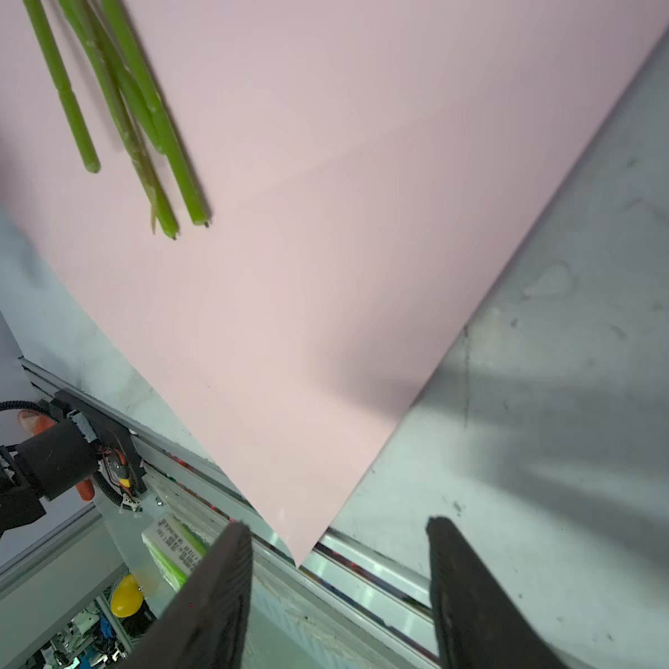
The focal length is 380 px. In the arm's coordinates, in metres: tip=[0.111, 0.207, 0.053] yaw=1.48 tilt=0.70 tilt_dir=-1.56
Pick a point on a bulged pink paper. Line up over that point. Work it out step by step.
Bulged pink paper: at (388, 129)
Spot straight below the gripper: (406, 447)
Offset right in the image ≈ -0.014 m
Offset up in the image ≈ 0.084 m
Image right, in the arm's axes = (cos(yaw), sin(yaw)) = (cos(1.48), sin(1.48)) = (0.091, 0.996)
Image up, in the arm's axes = (-sin(yaw), cos(yaw)) = (-0.996, 0.091)
Move = offset right · image right + offset up · image up = -0.014 · (0.091, 0.996) + 0.084 · (-0.996, 0.091) = (-0.085, -0.006) m
Goal = tip + move = (0.111, 0.207) + (-0.085, -0.006) = (0.026, 0.201) m
Distance to move = √((-0.085)² + (-0.006)²) = 0.085 m
Lined up before the move (within 0.02 m)? 0.085 ≥ 0.02, so no
